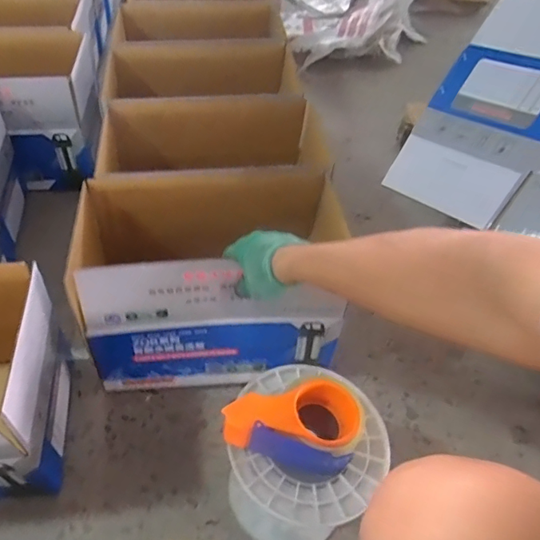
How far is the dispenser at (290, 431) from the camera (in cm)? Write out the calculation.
Edges: (223, 428), (362, 428)
Real span ≈ 16.2 cm
Span in pixels = 362 - 223 = 139 px
Focal length ≈ 470 px
Distance = focal length * real span / span in pixels = 470 * 16.2 / 139 = 54.8 cm
